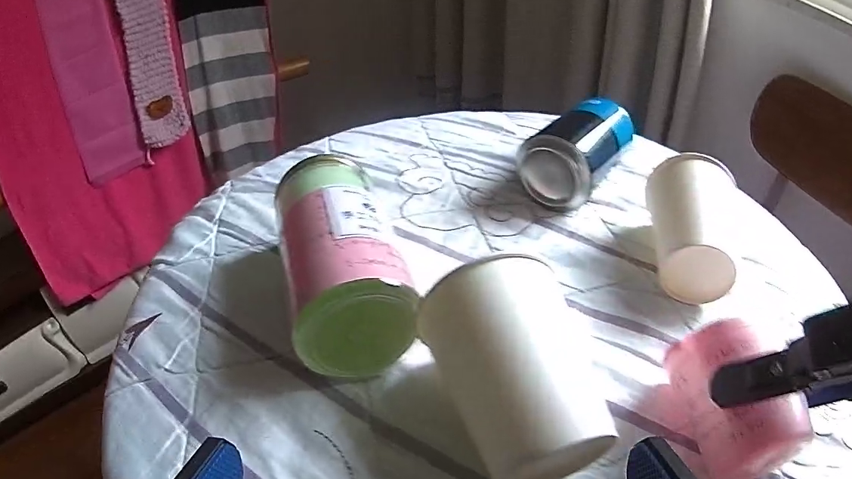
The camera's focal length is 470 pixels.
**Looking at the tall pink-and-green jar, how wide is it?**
approximately 2.3 inches

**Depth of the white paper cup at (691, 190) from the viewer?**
approximately 10.4 inches

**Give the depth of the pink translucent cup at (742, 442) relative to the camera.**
approximately 6.2 inches

